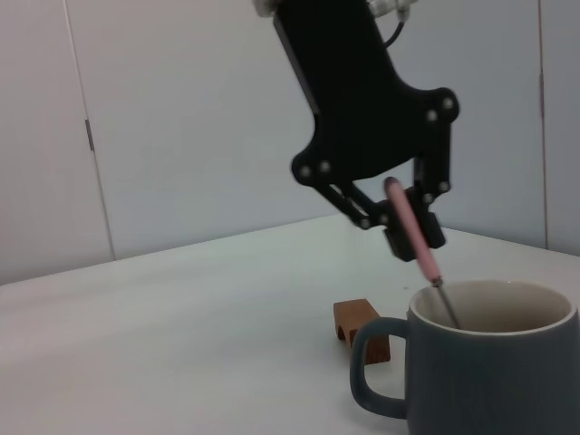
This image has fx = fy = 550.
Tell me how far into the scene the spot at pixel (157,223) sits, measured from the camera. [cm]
Looks like 84.5 cm.
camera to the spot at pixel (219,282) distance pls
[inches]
Somewhere near 26.1 in.
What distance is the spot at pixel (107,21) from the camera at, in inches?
The camera is 30.4 in from the spot at pixel (107,21).
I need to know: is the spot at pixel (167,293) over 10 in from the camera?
yes
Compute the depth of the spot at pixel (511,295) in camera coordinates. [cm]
It's 30.0 cm away.
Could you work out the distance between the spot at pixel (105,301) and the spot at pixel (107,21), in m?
0.396 m or so.
